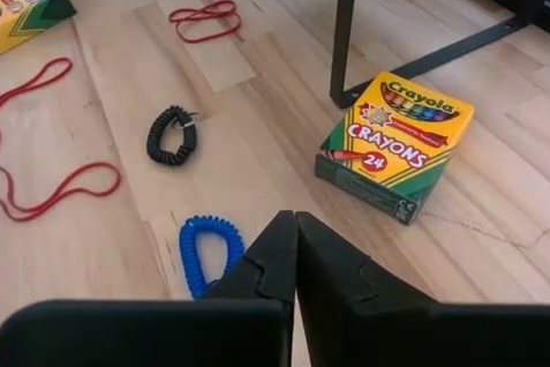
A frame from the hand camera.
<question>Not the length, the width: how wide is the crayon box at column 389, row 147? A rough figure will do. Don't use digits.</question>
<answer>Seven centimetres</answer>
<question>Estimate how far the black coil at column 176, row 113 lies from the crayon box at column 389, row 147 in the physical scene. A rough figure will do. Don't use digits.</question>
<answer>Seventeen centimetres</answer>
